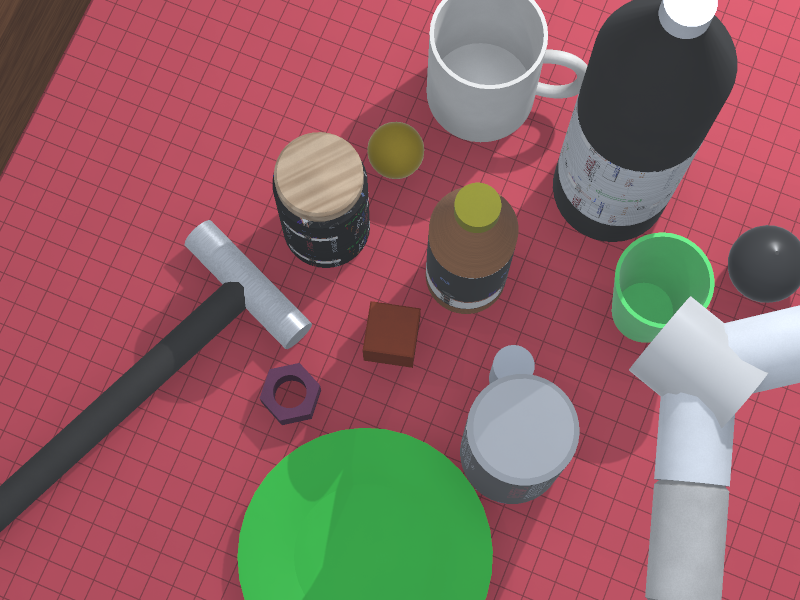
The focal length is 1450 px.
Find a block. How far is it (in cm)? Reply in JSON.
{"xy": [391, 334], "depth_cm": 103.9}
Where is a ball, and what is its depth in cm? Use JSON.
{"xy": [765, 264], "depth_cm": 103.4}
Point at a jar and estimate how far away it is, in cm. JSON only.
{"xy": [322, 199], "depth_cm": 97.3}
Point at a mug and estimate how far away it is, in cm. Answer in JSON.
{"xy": [491, 58], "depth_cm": 112.9}
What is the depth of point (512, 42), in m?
1.112
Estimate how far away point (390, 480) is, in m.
1.042
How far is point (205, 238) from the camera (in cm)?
106.7
